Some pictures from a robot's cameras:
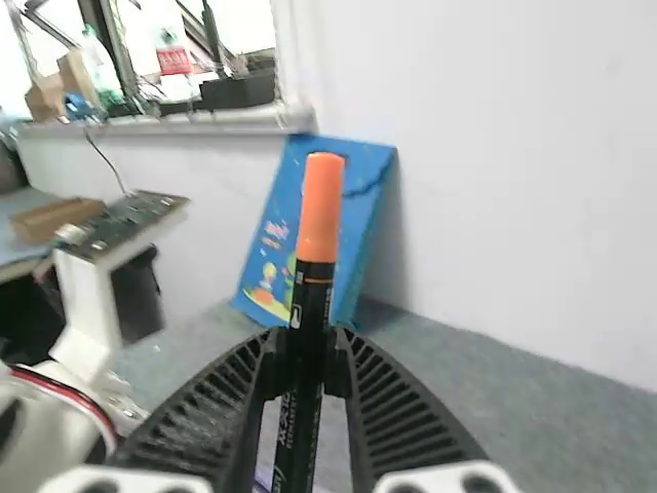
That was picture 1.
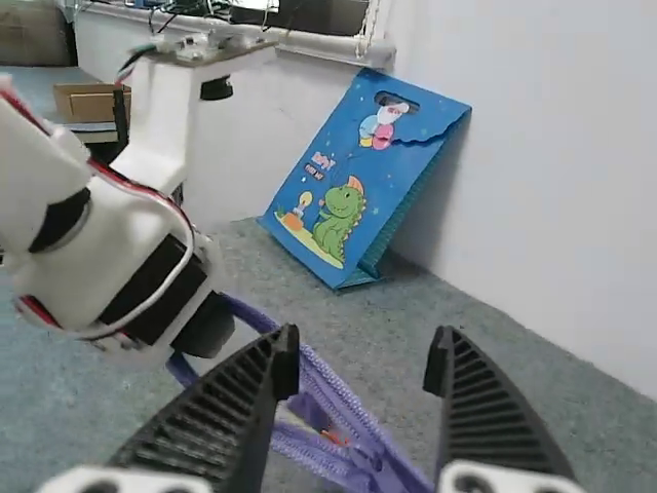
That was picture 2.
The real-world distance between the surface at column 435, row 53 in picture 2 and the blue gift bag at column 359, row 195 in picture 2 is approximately 0.187 m.
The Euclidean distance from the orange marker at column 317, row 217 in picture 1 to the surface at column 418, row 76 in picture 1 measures 0.419 m.
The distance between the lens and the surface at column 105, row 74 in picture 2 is 1.639 m.
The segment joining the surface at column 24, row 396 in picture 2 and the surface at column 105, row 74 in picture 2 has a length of 1.573 m.
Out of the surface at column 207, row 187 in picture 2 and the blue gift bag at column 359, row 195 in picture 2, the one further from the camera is the surface at column 207, row 187 in picture 2.
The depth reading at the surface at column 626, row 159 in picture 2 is 0.408 m.
